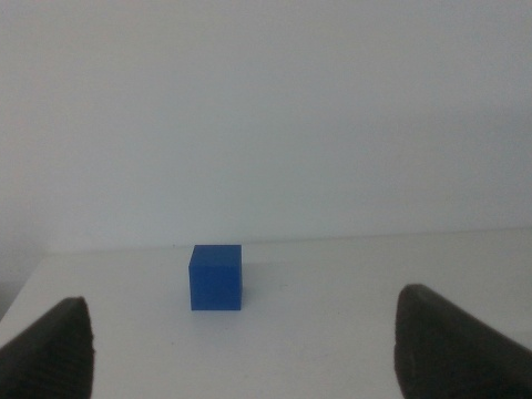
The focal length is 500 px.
Is the width of the blue cube at (x=216, y=276) above 9 cm? nope
How far is the blue cube at (x=216, y=276) from where the picture was taken, in centimetres? Tell me briefly. About 50.1 cm.
